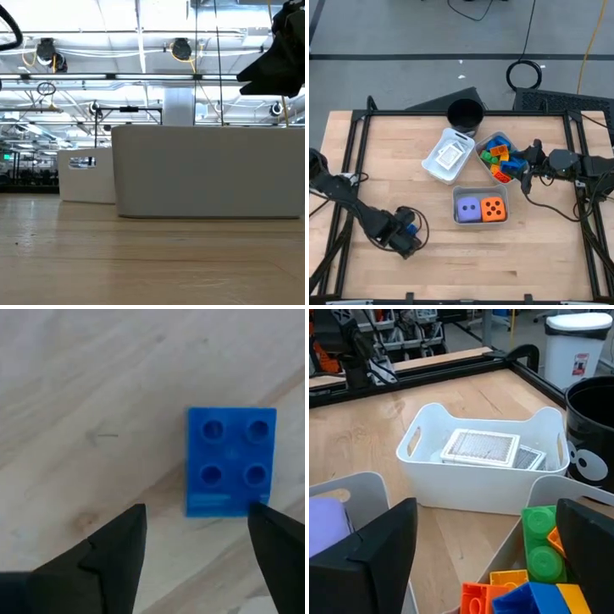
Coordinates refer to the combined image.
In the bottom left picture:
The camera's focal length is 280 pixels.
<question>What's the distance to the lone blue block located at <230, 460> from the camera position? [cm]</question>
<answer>approximately 10.0 cm</answer>
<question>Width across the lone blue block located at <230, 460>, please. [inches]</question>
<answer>approximately 1.2 in</answer>
